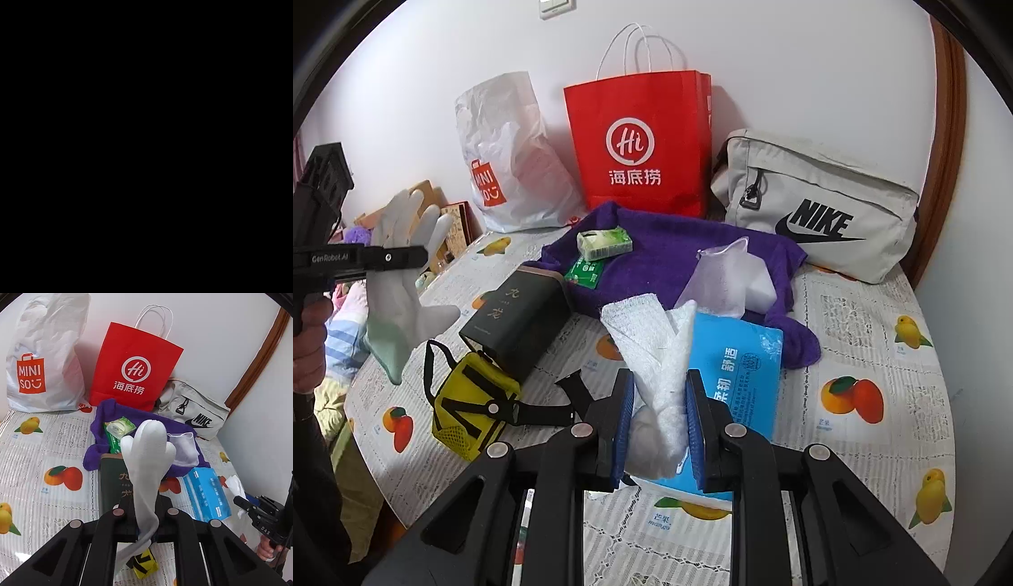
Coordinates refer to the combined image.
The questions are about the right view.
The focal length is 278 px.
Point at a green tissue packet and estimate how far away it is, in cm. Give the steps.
Location: (603, 239)
Edges: (578, 248), (630, 239)
Apparent size = sqrt((630 - 578)**2 + (248 - 239)**2) = 53 px
Real size ~ 7.9 cm
Depth = focal length * real size / apparent size = 278 * 7.9 / 53 = 41.4 cm
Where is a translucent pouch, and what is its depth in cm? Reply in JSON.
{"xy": [724, 279], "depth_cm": 31.6}
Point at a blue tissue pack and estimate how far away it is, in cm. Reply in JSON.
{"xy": [742, 370], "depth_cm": 20.1}
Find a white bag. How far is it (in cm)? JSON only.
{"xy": [509, 172], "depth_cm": 38.8}
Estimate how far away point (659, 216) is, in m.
0.44
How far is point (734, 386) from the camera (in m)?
0.19
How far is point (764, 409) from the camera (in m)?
0.18
